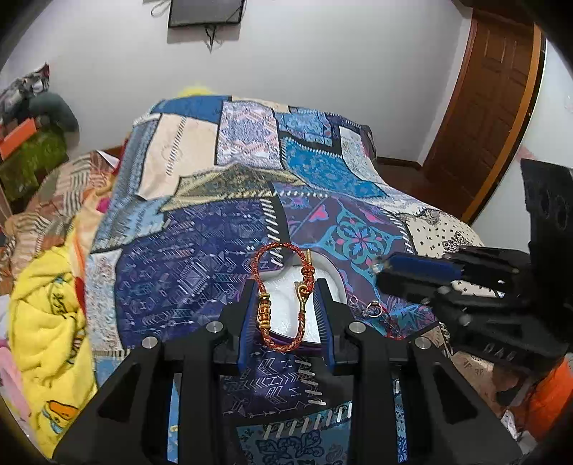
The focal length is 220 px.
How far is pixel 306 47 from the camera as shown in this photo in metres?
0.994

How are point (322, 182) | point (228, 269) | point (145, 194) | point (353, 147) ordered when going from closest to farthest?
point (228, 269) → point (145, 194) → point (322, 182) → point (353, 147)

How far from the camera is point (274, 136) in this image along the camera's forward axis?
575 mm

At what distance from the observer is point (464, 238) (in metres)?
0.307

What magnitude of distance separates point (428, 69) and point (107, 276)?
87.83 inches

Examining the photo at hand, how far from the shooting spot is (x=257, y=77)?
108.9 cm

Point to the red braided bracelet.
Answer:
(282,293)

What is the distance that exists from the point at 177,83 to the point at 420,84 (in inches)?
72.44

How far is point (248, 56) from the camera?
0.967 m

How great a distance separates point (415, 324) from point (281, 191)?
25.4cm

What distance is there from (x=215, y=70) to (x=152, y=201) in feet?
3.698

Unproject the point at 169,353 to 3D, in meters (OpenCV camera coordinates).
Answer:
(-0.042, 0.044, 0.061)

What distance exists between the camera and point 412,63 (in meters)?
1.142

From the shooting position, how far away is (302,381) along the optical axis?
0.152 m

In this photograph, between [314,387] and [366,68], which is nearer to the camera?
[314,387]

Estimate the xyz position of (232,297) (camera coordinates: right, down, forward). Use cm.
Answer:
(-5.3, 6.4, 20.1)

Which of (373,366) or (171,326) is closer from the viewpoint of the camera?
(373,366)

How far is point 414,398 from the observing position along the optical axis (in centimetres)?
4.6
